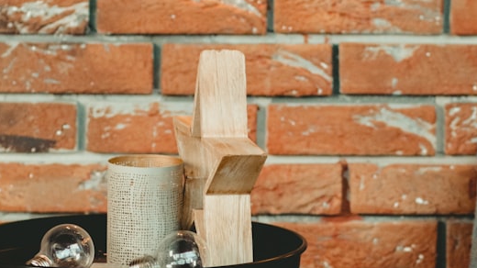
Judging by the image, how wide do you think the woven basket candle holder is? About 9 cm
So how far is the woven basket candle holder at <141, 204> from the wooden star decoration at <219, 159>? About 17 cm
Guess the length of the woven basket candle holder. About 13 cm
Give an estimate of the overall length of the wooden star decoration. About 24 cm
